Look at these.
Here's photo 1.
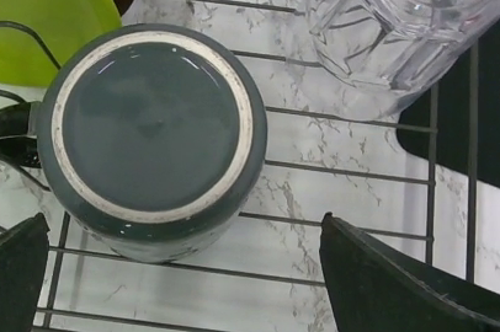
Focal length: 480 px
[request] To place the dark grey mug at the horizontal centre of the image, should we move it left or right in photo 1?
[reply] Right.
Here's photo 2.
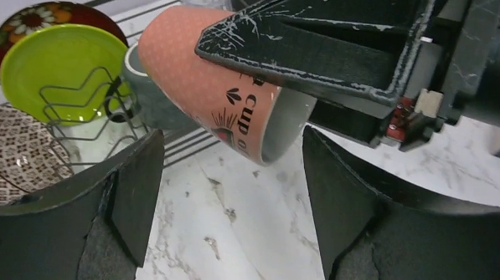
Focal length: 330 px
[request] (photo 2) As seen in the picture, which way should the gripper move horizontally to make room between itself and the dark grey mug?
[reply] Right.
